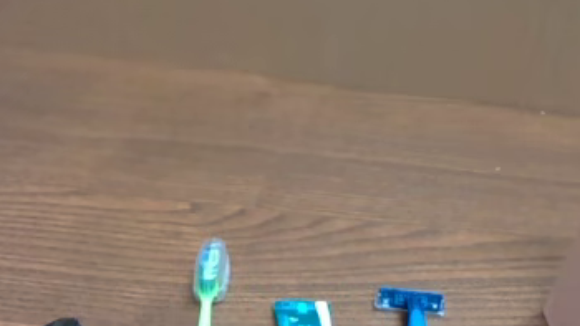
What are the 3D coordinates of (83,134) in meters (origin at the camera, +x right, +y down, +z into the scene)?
(-0.172, -0.024, 0.477)

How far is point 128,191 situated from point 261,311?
6.01 inches

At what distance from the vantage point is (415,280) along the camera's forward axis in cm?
35.0

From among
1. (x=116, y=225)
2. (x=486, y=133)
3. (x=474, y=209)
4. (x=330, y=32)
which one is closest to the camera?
(x=116, y=225)

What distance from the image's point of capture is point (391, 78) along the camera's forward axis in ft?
1.978

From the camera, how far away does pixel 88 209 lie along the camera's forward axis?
0.392 metres

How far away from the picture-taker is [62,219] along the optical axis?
381mm

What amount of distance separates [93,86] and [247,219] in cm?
25.7

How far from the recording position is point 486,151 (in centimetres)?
50.7

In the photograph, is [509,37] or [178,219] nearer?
[178,219]

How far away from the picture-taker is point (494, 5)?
546 mm

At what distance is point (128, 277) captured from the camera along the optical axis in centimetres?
33.9

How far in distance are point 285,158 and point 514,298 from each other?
220mm

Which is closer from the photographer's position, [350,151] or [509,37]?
[350,151]

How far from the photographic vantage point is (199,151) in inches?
18.52

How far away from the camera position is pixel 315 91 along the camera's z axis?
23.27 inches

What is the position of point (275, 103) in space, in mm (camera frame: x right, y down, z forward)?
(-13, -61, 558)

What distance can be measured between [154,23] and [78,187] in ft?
0.814

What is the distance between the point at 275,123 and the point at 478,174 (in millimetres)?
195

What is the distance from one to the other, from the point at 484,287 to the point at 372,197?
0.380 ft

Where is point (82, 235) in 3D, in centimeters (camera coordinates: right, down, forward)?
(-13.3, 4.7, 36.8)

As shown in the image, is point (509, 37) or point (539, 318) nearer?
point (539, 318)

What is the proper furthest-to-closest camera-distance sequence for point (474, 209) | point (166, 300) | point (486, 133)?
point (486, 133), point (474, 209), point (166, 300)
